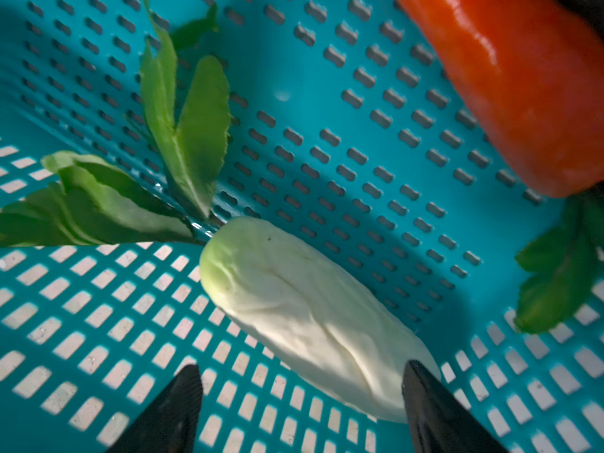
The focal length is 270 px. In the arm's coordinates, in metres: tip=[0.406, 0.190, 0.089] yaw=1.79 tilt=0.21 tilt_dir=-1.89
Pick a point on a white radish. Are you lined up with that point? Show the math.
White radish: at (302, 303)
Spot straight below the gripper: (303, 335)
Gap right in the picture ≈ -0.001 m
Gap up in the picture ≈ 0.009 m
Picture right, in the arm's axes = (cos(yaw), sin(yaw)) = (cos(1.79), sin(1.79)) = (-0.217, 0.976)
Picture up, in the arm's axes = (-sin(yaw), cos(yaw)) = (-0.976, -0.217)
Move = gap right × picture right + gap up × picture up = -0.001 × (-0.217, 0.976) + 0.009 × (-0.976, -0.217) = (-0.009, -0.003) m
Target = tip + move = (0.406, 0.190) + (-0.009, -0.003) = (0.397, 0.187) m
Length of the move = √((-0.009)² + (-0.003)²) = 0.009 m
Lined up (within 0.02 m)? 0.009 < 0.02, so yes
